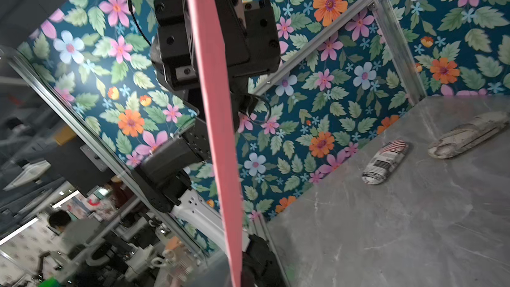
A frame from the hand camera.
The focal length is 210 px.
<question>Please, the length of the crushed can @ (383, 165)?
1. 86.7 cm
2. 16.7 cm
3. 28.9 cm
4. 50.0 cm</question>
<answer>2. 16.7 cm</answer>
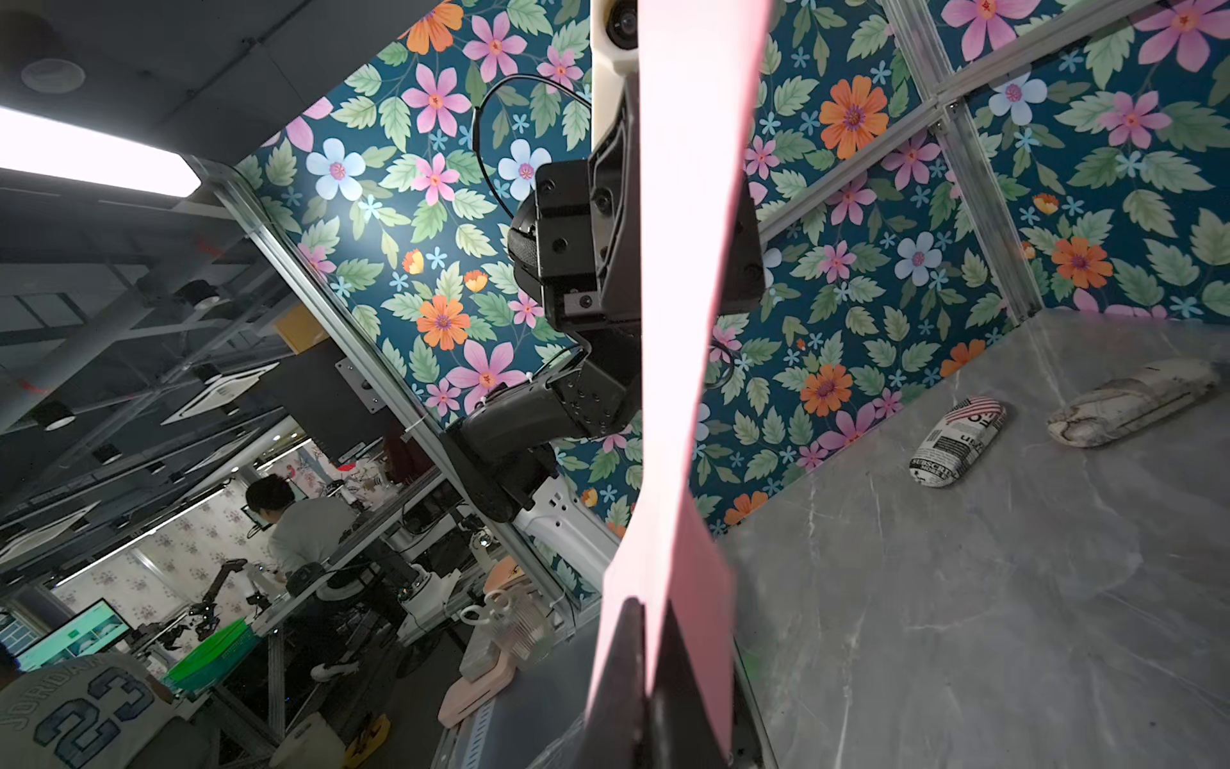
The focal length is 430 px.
<question>Please, the length of the printed pouch @ (957, 438)?
1. 16.4 cm
2. 8.8 cm</question>
<answer>1. 16.4 cm</answer>
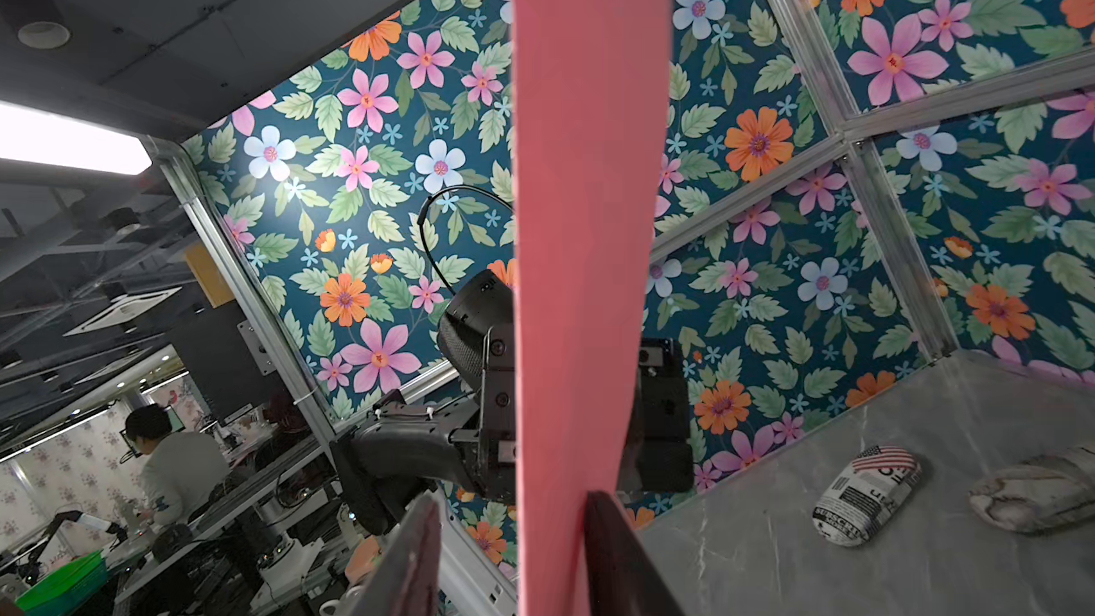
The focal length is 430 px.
<question>Please, the length of the small flag-printed packet @ (864, 498)?
1. 31.1 cm
2. 16.7 cm</question>
<answer>2. 16.7 cm</answer>
